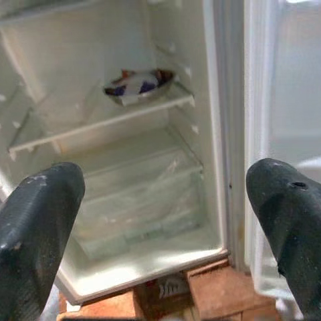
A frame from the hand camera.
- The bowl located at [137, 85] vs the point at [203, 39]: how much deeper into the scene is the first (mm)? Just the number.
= 153
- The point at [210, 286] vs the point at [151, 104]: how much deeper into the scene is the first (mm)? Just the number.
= 158
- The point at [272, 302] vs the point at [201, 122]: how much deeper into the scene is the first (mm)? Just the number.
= 154
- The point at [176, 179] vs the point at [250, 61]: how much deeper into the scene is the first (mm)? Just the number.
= 357
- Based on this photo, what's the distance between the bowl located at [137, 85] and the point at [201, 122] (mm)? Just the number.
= 158
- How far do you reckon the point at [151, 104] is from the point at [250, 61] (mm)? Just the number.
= 267
